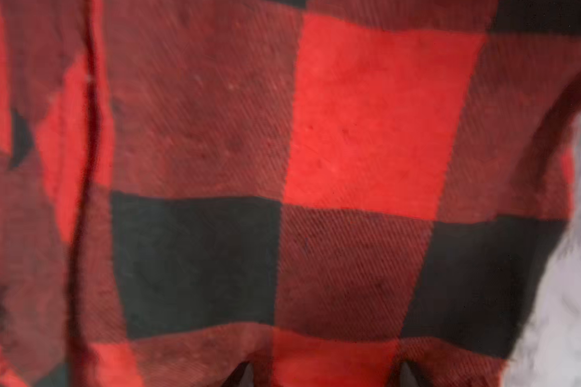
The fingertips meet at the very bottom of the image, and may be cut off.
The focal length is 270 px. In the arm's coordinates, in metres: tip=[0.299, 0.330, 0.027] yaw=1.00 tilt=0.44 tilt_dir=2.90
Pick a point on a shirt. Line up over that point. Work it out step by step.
Shirt: at (362, 115)
Going straight down, the gripper lands at: (325, 371)
Error right in the image ≈ 0.012 m
Error up in the image ≈ 0.081 m
Image right, in the arm's axes = (cos(yaw), sin(yaw)) = (cos(1.00), sin(1.00)) = (0.540, 0.841)
Image up, in the arm's axes = (-sin(yaw), cos(yaw)) = (-0.841, 0.540)
Move = error right × image right + error up × image up = 0.012 × (0.540, 0.841) + 0.081 × (-0.841, 0.540) = (-0.062, 0.054) m
New position = tip + move = (0.299, 0.330) + (-0.062, 0.054) = (0.237, 0.384) m
Length of the move = √((-0.062)² + 0.054²) = 0.082 m
Lined up before the move (within 0.02 m)? 0.082 ≥ 0.02, so no
